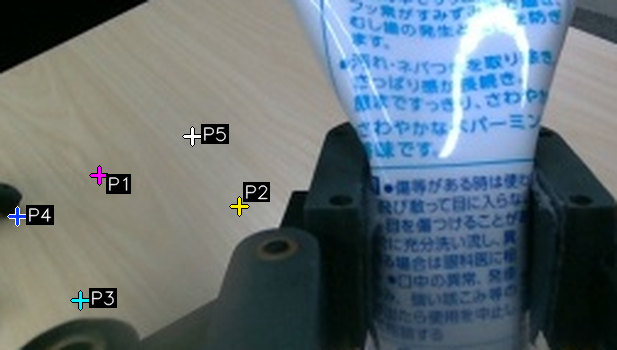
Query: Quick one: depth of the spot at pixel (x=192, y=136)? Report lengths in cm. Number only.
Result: 42.7
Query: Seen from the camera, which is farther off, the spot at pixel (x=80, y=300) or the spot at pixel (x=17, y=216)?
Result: spot at pixel (x=17, y=216)
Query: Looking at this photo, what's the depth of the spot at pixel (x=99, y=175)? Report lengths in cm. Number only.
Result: 42.2
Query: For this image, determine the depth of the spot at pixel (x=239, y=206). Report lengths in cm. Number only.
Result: 36.9
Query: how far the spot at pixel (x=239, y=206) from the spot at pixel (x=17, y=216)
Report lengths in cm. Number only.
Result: 16.2
